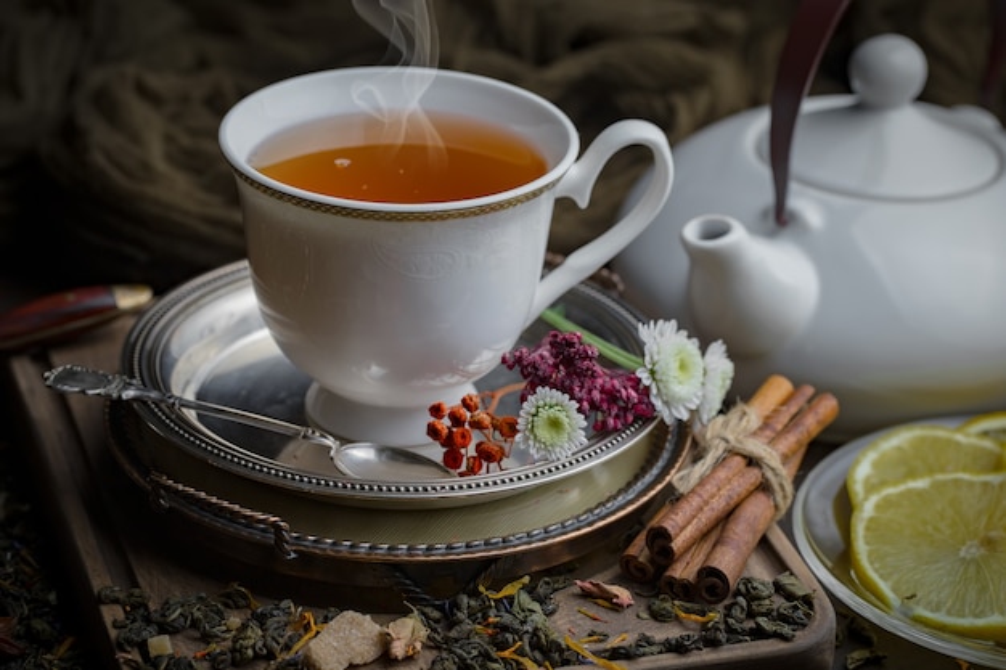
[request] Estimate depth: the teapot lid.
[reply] 27.0 inches
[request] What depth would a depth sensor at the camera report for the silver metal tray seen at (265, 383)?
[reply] 25.5 inches
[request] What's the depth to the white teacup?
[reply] 22.5 inches
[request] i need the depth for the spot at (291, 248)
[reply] 22.8 inches
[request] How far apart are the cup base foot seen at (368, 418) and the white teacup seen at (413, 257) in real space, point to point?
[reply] 2.7 inches
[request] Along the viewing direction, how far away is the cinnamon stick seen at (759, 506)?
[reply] 23.8 inches
